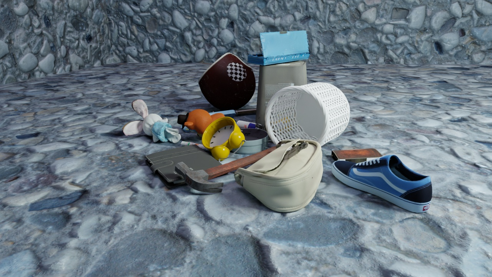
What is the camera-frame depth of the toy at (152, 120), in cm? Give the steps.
Edges: (123, 125), (180, 139)
Physical size across the line of sight ~ 19.5 cm
Size in the image = sqrt((180 - 123)**2 + (139 - 125)**2) = 59 px
Focal length ~ 350 px
Distance from the camera = focal length * physical size / size in the image = 350 * 19.5 / 59 = 115.7 cm
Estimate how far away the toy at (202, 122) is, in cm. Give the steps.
Edges: (177, 122), (224, 116)
Physical size across the line of sight ~ 15.6 cm
Size in the image = sqrt((224 - 177)**2 + (122 - 116)**2) = 47 px
Distance from the camera = focal length * physical size / size in the image = 350 * 15.6 / 47 = 116.2 cm
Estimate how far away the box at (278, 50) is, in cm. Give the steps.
Edges: (247, 56), (309, 53)
Physical size across the line of sight ~ 21.8 cm
Size in the image = sqrt((309 - 247)**2 + (56 - 53)**2) = 62 px
Distance from the camera = focal length * physical size / size in the image = 350 * 21.8 / 62 = 123.1 cm
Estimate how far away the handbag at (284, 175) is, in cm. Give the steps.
Edges: (234, 174), (322, 174)
Physical size across the line of sight ~ 20.2 cm
Size in the image = 322 - 234 = 88 px
Distance from the camera = focal length * physical size / size in the image = 350 * 20.2 / 88 = 80.3 cm
